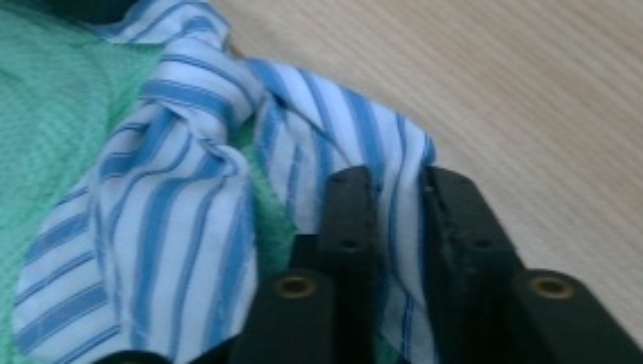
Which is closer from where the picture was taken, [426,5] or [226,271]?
[226,271]

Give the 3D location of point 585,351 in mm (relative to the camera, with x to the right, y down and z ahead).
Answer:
(29, 19, 53)

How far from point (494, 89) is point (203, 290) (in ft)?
0.27

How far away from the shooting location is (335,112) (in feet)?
0.31

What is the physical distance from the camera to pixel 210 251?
82mm

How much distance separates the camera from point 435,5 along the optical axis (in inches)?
5.05

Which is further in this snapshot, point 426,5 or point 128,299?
point 426,5

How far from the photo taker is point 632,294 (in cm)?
10.1

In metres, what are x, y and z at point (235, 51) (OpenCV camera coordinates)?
(-0.023, -0.035, 0.134)

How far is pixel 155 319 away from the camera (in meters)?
0.08

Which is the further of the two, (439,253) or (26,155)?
(26,155)

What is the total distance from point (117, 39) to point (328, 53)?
0.167ft

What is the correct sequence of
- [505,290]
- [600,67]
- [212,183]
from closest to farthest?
[505,290] < [212,183] < [600,67]

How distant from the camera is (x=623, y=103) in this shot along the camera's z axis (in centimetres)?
11.2

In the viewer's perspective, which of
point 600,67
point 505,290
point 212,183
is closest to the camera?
point 505,290

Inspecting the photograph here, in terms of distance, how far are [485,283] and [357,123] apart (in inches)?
1.55

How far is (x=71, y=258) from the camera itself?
8.9cm

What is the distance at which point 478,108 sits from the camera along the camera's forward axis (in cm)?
11.8

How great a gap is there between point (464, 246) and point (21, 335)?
0.246 ft

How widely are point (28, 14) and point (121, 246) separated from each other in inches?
3.44

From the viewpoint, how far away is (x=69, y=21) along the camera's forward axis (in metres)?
0.12

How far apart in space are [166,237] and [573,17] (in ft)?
0.36

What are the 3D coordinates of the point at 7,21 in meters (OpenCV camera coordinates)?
(-0.082, -0.042, 0.133)
